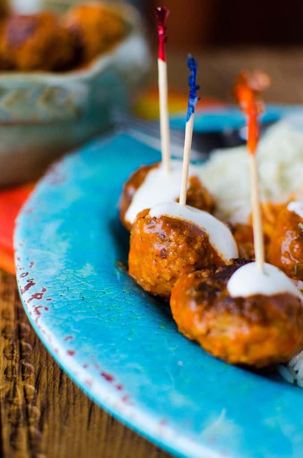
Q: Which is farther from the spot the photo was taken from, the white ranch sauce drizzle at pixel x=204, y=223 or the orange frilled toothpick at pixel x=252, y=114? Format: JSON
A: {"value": "white ranch sauce drizzle"}
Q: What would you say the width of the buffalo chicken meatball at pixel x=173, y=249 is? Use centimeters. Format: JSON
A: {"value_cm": 3.7}
